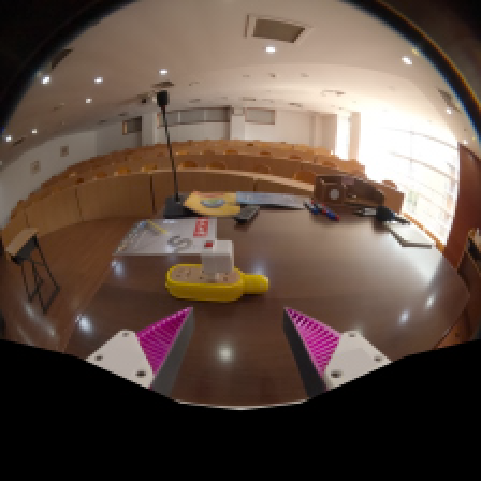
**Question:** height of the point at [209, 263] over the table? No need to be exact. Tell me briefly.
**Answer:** It's 7 cm up.

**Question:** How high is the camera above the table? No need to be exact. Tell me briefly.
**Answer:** It's 25 cm up.

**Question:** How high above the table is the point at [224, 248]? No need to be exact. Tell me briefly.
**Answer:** Its height is 9 cm.

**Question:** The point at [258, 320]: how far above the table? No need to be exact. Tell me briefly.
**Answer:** Its height is 0 cm.

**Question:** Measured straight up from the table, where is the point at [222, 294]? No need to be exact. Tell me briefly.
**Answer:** It's 2 cm up.

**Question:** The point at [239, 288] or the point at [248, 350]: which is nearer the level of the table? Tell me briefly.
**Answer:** It's the point at [248, 350].

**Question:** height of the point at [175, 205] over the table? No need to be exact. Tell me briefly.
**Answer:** Its height is 3 cm.

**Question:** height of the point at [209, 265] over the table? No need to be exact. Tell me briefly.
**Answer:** It's 7 cm up.

